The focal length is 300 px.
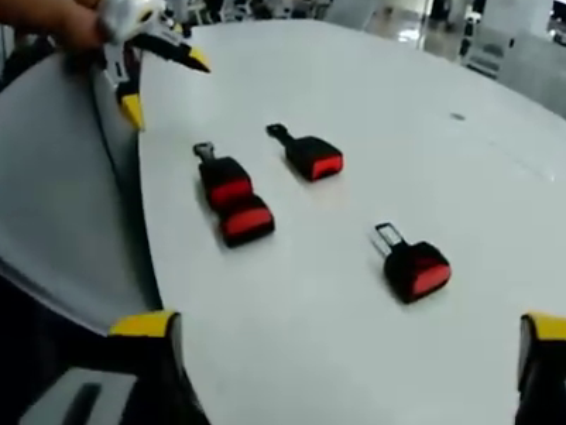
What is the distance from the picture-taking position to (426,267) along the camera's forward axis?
228 mm

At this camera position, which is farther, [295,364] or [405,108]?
[405,108]

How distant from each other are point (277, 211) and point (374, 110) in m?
0.34

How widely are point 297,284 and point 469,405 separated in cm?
18.0

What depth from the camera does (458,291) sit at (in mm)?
241

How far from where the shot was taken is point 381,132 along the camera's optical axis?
47.3 cm

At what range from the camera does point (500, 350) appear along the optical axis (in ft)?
0.62

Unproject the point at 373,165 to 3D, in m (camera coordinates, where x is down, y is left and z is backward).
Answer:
(-0.064, -0.125, -0.396)

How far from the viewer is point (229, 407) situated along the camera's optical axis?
0.18 m

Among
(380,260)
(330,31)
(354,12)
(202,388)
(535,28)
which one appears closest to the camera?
(202,388)

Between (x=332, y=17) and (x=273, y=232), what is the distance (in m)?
2.04

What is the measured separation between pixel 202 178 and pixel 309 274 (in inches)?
6.35

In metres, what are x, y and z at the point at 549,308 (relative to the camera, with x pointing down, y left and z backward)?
(0.112, -0.268, -0.206)

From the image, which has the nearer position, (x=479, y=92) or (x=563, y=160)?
(x=563, y=160)

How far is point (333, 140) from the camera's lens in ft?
1.46

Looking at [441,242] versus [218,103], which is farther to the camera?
[218,103]

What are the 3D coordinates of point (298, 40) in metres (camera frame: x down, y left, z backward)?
(-0.708, -0.041, -1.087)

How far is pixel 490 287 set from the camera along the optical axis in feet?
0.78

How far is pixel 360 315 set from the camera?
232mm

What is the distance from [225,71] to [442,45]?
16.078 ft

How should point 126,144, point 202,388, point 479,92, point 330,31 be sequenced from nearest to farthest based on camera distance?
point 202,388
point 126,144
point 479,92
point 330,31

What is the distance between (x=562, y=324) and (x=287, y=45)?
114.1 cm

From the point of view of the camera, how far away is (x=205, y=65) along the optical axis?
385 millimetres
